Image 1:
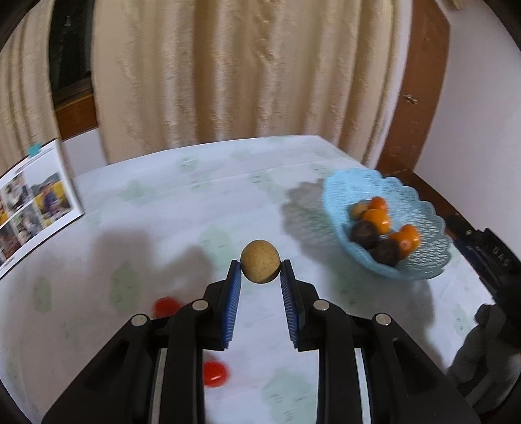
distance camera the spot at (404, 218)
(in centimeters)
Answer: 29.3 cm
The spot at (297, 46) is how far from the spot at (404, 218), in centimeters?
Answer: 68.4 cm
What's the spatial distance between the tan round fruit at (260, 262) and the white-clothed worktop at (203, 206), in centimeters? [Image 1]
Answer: 20.5 cm
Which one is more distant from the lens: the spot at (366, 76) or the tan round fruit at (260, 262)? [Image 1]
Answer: The spot at (366, 76)
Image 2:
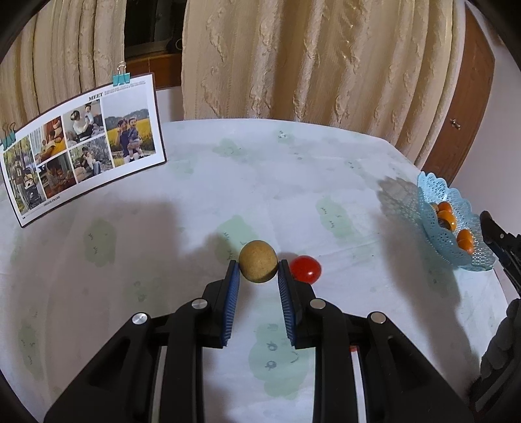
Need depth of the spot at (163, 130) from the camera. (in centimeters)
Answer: 31.9 cm
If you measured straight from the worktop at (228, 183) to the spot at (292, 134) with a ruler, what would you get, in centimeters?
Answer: 20.6 cm
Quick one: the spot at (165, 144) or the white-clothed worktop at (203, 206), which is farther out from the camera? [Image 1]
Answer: The spot at (165, 144)
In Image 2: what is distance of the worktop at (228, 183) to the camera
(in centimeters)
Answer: 25.9 cm
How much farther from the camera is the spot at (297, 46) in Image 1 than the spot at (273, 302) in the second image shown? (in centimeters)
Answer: 40.8 cm
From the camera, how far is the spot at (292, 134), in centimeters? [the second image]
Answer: 38.4 cm
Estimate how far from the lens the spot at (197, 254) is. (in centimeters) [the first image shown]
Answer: 23.4 cm
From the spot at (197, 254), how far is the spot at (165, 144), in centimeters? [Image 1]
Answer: 43.0 cm
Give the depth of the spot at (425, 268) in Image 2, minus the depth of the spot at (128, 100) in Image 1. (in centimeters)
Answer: -24.9 cm
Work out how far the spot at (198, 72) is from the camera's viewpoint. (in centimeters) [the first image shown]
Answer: 50.5 cm
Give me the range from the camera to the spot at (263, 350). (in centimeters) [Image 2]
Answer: 12.7 cm
